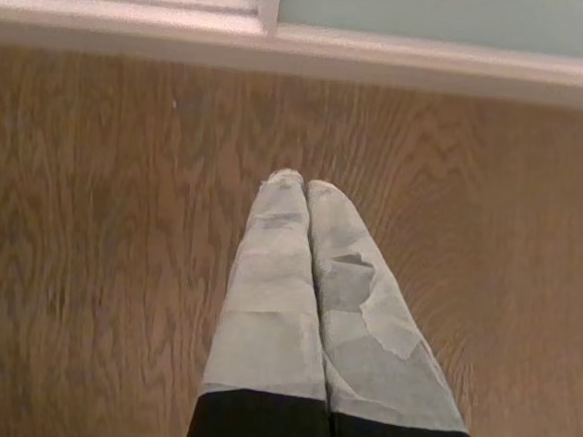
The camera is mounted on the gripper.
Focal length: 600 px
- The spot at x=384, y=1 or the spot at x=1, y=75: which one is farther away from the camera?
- My answer is the spot at x=1, y=75.
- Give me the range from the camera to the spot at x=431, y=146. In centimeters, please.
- Somewhere near 67.1 cm.
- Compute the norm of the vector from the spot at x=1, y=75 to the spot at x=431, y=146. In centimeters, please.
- About 47.8 cm.
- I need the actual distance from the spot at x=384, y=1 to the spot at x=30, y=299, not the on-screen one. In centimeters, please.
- Best guess: 45.3 cm.
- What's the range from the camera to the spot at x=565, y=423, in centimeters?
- Somewhere near 65.6 cm.
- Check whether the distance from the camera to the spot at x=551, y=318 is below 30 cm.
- no
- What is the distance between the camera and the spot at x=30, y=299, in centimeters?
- Looks like 59.7 cm.
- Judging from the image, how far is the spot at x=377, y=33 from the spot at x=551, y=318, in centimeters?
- That's roughly 36.1 cm.
